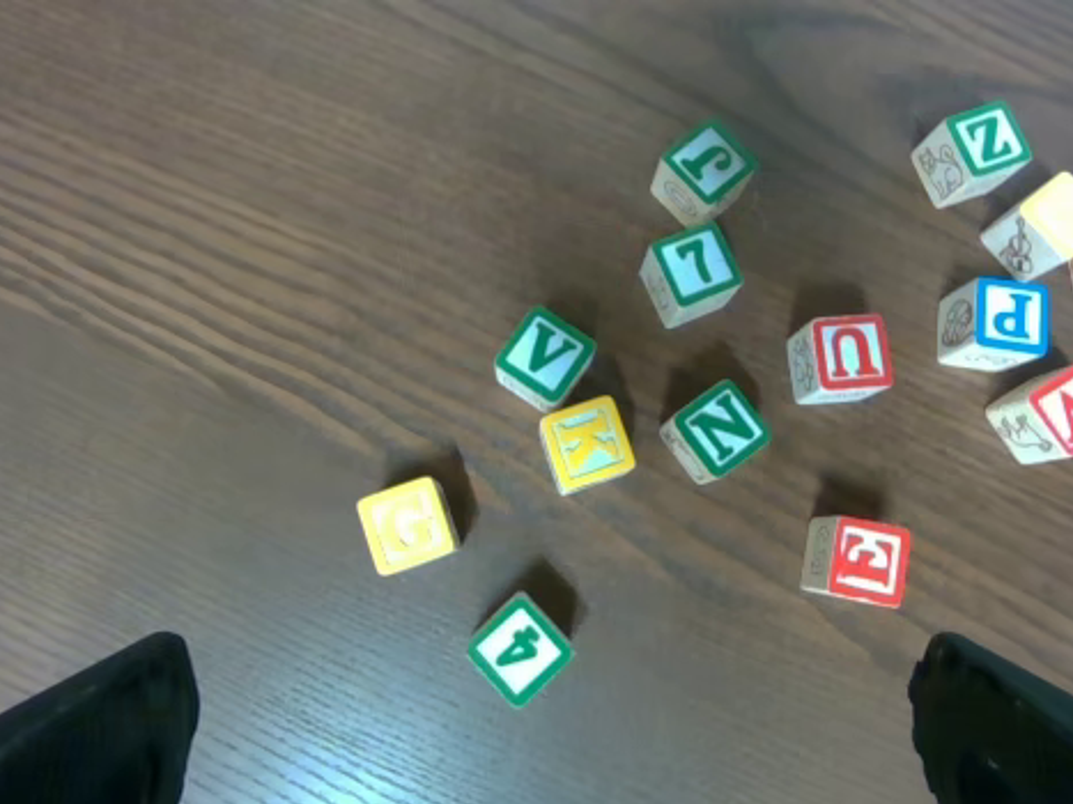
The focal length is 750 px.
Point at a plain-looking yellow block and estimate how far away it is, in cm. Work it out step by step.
Pixel: (400, 513)
Edge pixels: (393, 487), (421, 565)
Size in the image = sqrt((421 - 393)**2 + (565 - 487)**2) = 83 px
Physical size ~ 3.1 cm
Depth = focal length * physical size / size in the image = 750 * 3.1 / 83 = 28.0 cm
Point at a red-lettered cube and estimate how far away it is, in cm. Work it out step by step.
Pixel: (855, 561)
Edge pixels: (850, 598), (863, 519)
Size in the image = sqrt((863 - 850)**2 + (598 - 519)**2) = 80 px
Physical size ~ 3.0 cm
Depth = focal length * physical size / size in the image = 750 * 3.0 / 80 = 28.1 cm
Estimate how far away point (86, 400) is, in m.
0.32
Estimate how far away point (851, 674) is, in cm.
30.5
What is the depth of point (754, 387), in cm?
32.5
